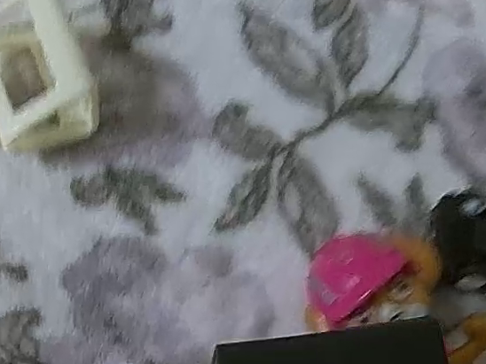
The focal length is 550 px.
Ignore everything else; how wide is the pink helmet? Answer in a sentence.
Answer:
A grasp on the pink helmet requires a jaw opening of about 27 mm.
